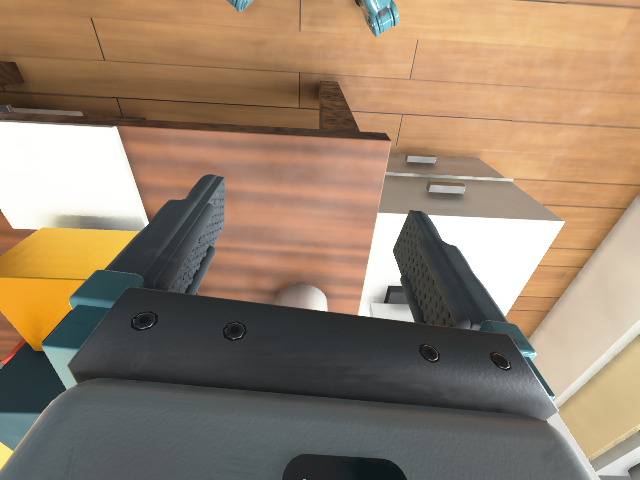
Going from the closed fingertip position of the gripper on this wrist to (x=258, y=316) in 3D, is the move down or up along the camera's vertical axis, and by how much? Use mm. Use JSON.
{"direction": "down", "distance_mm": 29}

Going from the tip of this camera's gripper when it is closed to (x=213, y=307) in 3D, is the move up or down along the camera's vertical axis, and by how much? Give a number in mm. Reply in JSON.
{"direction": "down", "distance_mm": 27}

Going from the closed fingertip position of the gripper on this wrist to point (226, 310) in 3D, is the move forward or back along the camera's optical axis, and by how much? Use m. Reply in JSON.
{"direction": "back", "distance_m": 0.090}

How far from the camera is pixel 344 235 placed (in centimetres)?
40.4

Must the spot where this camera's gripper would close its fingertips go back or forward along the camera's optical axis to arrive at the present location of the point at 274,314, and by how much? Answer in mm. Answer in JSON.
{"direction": "back", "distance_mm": 88}

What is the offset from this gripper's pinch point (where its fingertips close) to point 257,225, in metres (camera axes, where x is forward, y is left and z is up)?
(0.241, 0.084, 0.008)

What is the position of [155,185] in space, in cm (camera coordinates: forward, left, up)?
(36.0, 20.7, 6.9)

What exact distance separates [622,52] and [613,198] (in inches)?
23.17

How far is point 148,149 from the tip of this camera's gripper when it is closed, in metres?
0.28

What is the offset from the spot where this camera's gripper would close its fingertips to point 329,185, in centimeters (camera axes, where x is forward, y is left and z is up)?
(20.8, -1.4, 5.6)

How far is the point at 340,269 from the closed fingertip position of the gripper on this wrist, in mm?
295

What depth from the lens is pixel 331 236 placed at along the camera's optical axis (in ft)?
1.33

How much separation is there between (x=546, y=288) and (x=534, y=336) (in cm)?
39.0

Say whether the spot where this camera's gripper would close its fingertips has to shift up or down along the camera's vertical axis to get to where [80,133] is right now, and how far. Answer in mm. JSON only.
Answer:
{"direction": "up", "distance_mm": 105}

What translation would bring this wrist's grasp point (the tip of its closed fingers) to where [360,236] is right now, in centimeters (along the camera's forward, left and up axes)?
(25.2, -6.0, -0.7)

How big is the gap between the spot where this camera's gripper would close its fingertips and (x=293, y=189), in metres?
0.22

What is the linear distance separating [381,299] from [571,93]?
3.188ft

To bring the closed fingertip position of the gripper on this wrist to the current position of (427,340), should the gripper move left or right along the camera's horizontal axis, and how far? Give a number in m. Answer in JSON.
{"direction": "right", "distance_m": 0.028}

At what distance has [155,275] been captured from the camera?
81mm

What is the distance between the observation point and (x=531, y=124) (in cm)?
104.4
